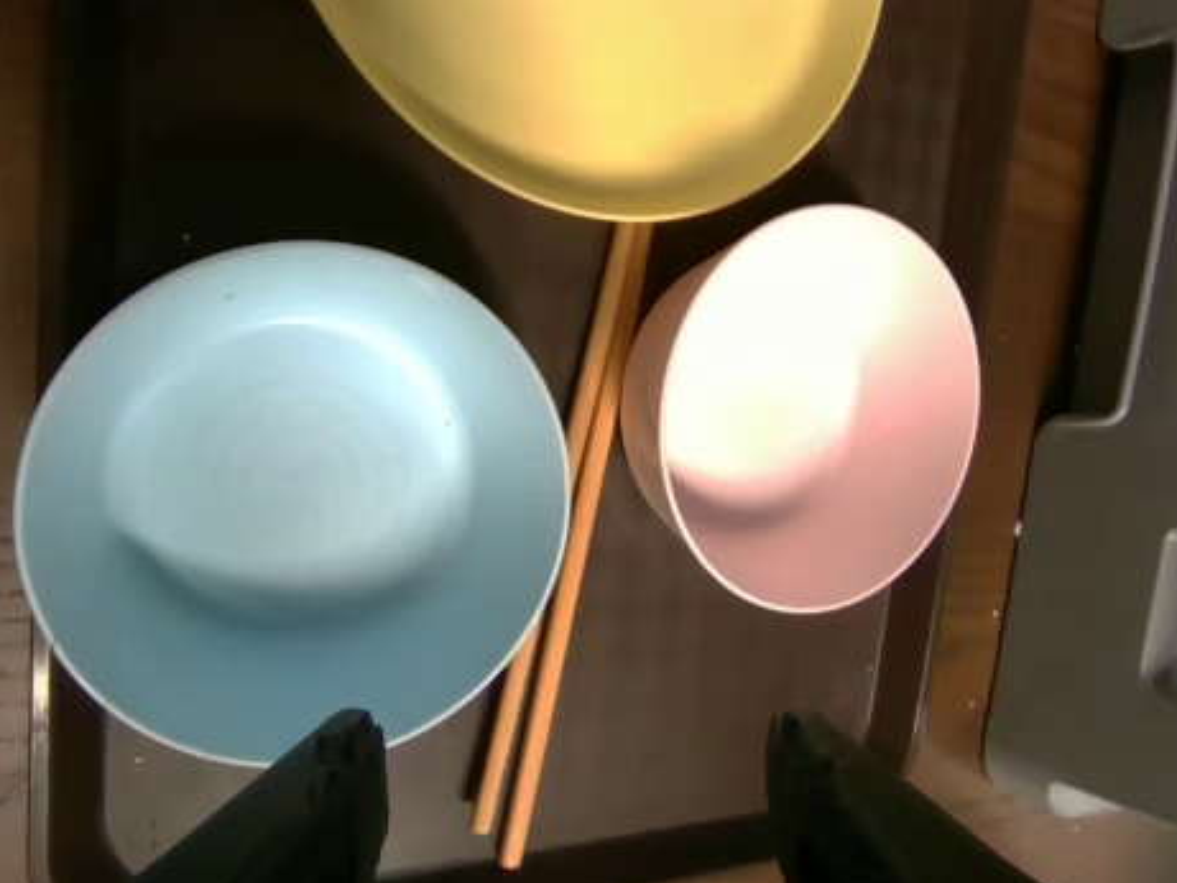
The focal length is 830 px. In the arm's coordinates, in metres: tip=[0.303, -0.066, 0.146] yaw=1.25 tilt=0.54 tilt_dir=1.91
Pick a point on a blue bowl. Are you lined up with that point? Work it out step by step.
Blue bowl: pixel (294, 493)
Going straight down, the gripper lands at: (332, 512)
Gap right in the image ≈ -0.009 m
Gap up in the image ≈ 0.005 m
Image right, in the arm's axes = (cos(yaw), sin(yaw)) = (cos(1.25), sin(1.25)) = (0.315, 0.949)
Image up, in the arm's axes = (-sin(yaw), cos(yaw)) = (-0.949, 0.315)
Move = gap right * image right + gap up * image up = -0.009 * (0.315, 0.949) + 0.005 * (-0.949, 0.315) = (-0.008, -0.007) m
Goal = tip + move = (0.303, -0.066) + (-0.008, -0.007) = (0.295, -0.073) m
Length of the move = sqrt((-0.008)^2 + (-0.007)^2) = 0.011 m
Lined up (within 0.02 m)? 0.011 < 0.02, so yes
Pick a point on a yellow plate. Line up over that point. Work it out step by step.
Yellow plate: pixel (629, 108)
Going straight down, the gripper lands at: (332, 512)
Gap right in the image ≈ 0.086 m
Gap up in the image ≈ 0.116 m
Image right, in the arm's axes = (cos(yaw), sin(yaw)) = (cos(1.25), sin(1.25)) = (0.315, 0.949)
Image up, in the arm's axes = (-sin(yaw), cos(yaw)) = (-0.949, 0.315)
Move = gap right * image right + gap up * image up = 0.086 * (0.315, 0.949) + 0.116 * (-0.949, 0.315) = (-0.083, 0.118) m
Goal = tip + move = (0.303, -0.066) + (-0.083, 0.118) = (0.220, 0.052) m
Length of the move = sqrt((-0.083)^2 + 0.118^2) = 0.144 m
Lined up already (within 0.02 m)? 0.144 >= 0.02, so no
